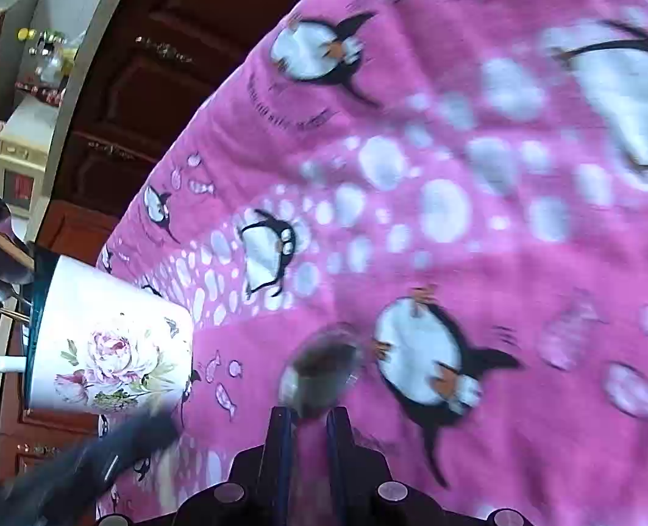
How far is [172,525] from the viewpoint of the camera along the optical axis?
0.207ft

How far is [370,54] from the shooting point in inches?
5.27

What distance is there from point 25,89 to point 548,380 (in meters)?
1.595

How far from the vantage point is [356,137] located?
0.154 metres

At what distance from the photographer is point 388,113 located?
14.0 centimetres

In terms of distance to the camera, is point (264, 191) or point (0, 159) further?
point (0, 159)

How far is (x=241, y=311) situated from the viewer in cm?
20.7

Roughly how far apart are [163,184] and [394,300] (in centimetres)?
20.9

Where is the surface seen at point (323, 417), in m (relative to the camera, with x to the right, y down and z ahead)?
(0.000, 0.059, 0.135)

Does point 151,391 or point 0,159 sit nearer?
point 151,391

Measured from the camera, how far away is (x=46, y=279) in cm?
18.9

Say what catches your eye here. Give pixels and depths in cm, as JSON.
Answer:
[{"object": "cream microwave", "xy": [21, 169], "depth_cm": 115.0}]

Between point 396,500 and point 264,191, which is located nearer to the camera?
point 396,500

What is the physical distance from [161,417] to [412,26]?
194 mm

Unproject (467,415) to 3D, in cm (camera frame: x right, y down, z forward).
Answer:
(4.1, 4.1, 9.4)

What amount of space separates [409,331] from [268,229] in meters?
0.110

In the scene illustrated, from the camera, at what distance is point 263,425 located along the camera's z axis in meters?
0.160

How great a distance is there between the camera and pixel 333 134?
0.159 meters
